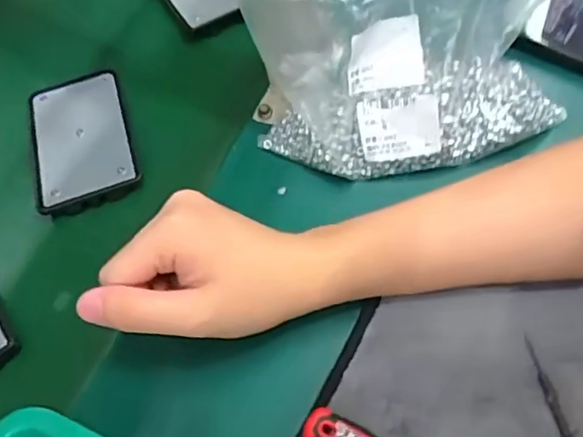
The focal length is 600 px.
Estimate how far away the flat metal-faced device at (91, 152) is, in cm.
44.0
